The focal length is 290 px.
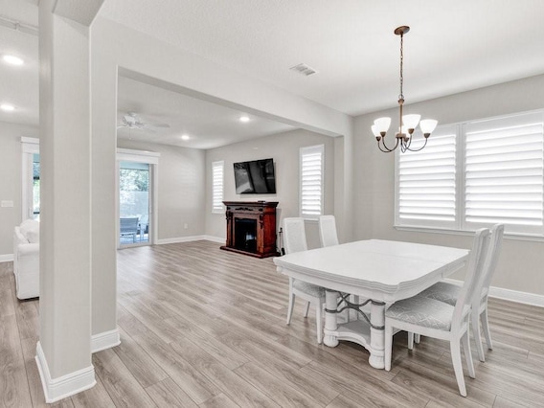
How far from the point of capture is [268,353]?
233 centimetres

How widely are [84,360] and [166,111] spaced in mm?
4030

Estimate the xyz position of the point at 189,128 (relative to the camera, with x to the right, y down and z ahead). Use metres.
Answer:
(-1.73, -1.57, 6.06)

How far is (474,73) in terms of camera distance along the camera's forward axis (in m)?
3.36

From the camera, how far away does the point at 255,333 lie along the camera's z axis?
8.77 ft

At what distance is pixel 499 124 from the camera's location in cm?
361

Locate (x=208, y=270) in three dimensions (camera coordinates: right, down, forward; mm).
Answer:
(-1099, 1150, 5012)

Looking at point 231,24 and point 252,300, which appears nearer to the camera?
point 231,24

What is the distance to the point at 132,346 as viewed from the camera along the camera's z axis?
2432 millimetres

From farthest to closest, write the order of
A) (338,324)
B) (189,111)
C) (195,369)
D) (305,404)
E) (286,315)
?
(189,111) > (286,315) > (338,324) > (195,369) > (305,404)

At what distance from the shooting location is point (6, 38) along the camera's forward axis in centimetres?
271

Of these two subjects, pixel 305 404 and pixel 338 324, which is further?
pixel 338 324

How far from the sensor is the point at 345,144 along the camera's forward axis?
496 centimetres

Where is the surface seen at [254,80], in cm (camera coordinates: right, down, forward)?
(-21, -149, 352)

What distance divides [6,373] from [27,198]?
197 inches

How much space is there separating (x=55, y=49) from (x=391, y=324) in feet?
9.08

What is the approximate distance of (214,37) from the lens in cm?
265

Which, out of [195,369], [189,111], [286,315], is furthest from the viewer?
[189,111]

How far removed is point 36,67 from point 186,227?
17.8ft

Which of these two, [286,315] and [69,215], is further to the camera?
[286,315]

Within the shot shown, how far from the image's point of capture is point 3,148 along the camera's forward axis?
18.3 ft

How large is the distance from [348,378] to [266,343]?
760mm

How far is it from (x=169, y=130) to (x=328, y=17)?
15.3 ft
